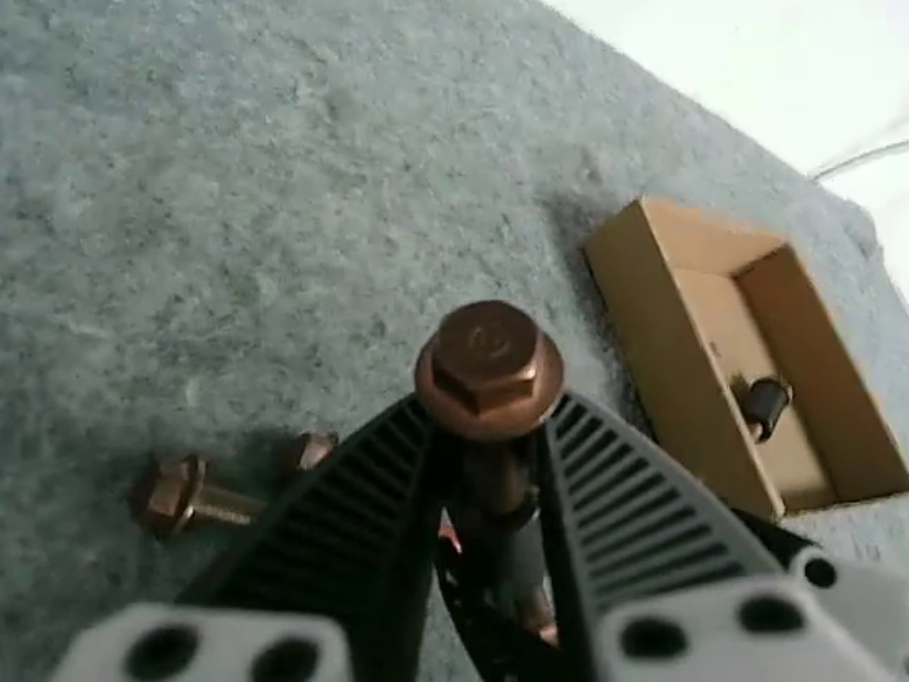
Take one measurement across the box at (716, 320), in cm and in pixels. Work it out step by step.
Actual span ~ 17.6 cm
Edge pixels: (655, 197), (811, 510)
Span in pixels = sqrt((811 - 655)**2 + (510 - 197)**2) = 350 px
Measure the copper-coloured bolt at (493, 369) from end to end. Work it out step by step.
Actual span ~ 2.0 cm
Edge pixels: (452, 430), (529, 318)
Span in pixels = sqrt((529 - 452)**2 + (430 - 318)**2) = 136 px
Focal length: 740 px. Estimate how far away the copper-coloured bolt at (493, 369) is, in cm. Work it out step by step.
Distance = focal length * actual span / span in pixels = 740 * 2.0 / 136 = 10.9 cm
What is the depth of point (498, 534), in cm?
12.7
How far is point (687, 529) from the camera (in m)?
0.09
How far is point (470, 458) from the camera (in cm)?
11.6
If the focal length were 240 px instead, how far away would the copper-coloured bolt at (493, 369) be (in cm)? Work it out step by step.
Distance = focal length * actual span / span in pixels = 240 * 2.0 / 136 = 3.5 cm
